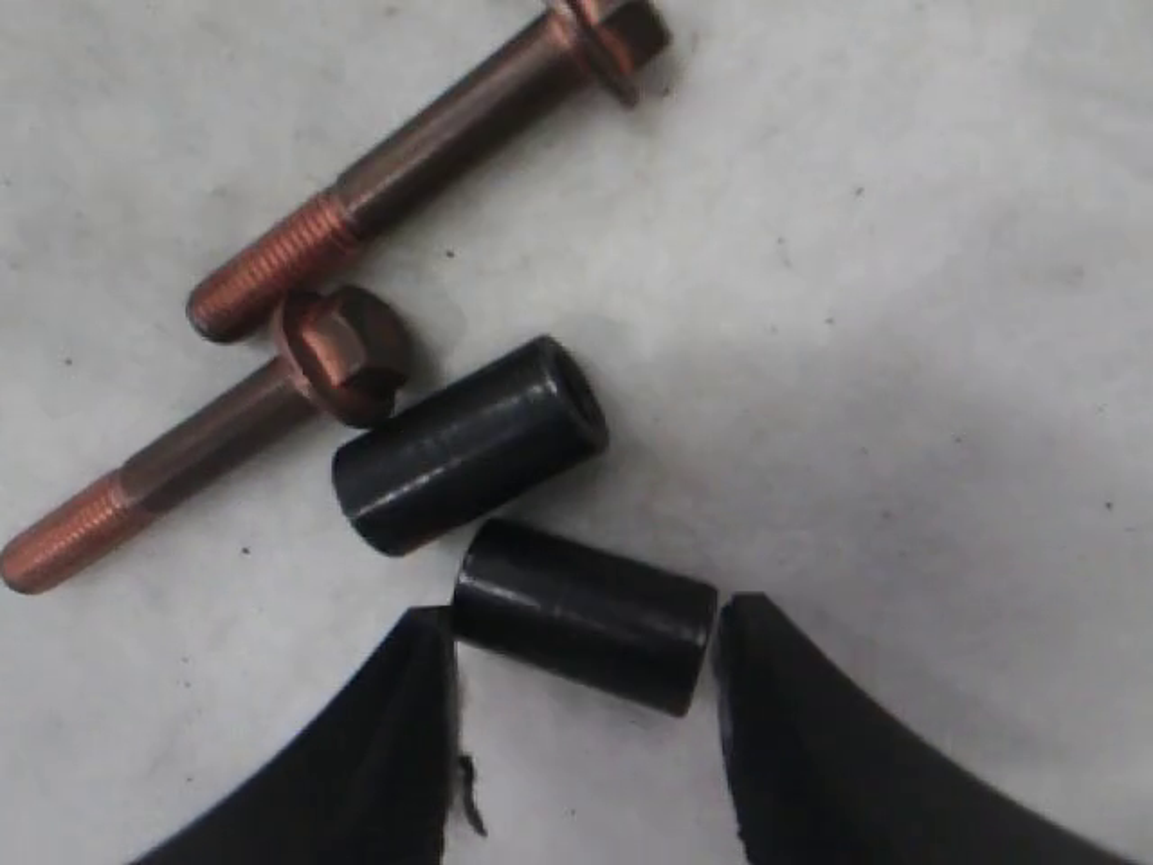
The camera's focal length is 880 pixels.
Operator: Could you tell me the width of the black sleeve? A rough figure will do.
Robot: 0.02 meters
Operator: Along its longest axis, how long is the black sleeve? A rough figure will do.
Robot: 0.03 meters
Operator: From this vantage point, how far off is the bench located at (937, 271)? A rough figure will do.
Robot: 0.12 meters
